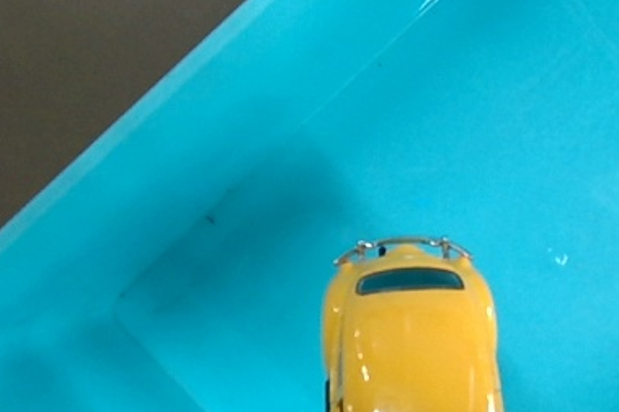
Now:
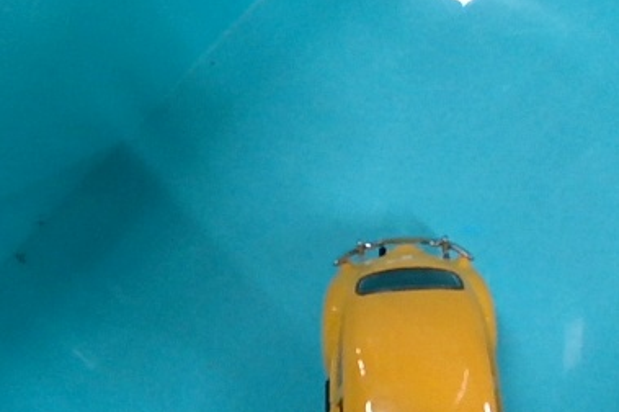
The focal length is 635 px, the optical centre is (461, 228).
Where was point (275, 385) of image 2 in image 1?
hidden
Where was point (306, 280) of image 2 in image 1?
hidden
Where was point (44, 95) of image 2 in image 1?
[282, 95]
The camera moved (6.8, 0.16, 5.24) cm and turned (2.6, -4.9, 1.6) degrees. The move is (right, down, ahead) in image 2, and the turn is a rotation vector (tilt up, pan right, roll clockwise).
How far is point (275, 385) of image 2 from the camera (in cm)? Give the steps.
Same point in image 1: hidden, so can't triangulate
Depth ≈ 21.0 cm
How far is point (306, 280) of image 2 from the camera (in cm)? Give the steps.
Same point in image 1: hidden, so can't triangulate
Depth ≈ 20.8 cm
